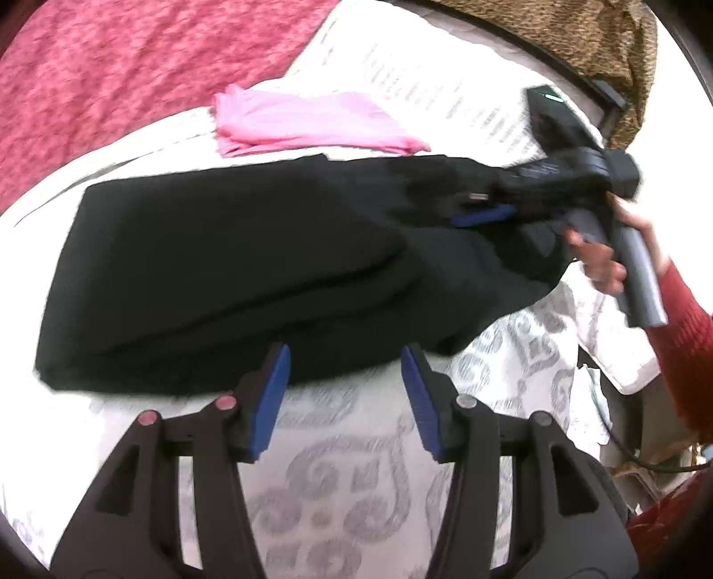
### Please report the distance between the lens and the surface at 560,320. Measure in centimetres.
20.0 centimetres

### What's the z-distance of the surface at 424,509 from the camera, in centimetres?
9.9 centimetres

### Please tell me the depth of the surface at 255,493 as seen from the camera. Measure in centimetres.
9.4 centimetres

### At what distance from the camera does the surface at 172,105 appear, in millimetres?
240 millimetres

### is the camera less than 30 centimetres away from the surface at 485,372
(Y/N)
Y

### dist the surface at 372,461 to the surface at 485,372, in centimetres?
9.4 centimetres

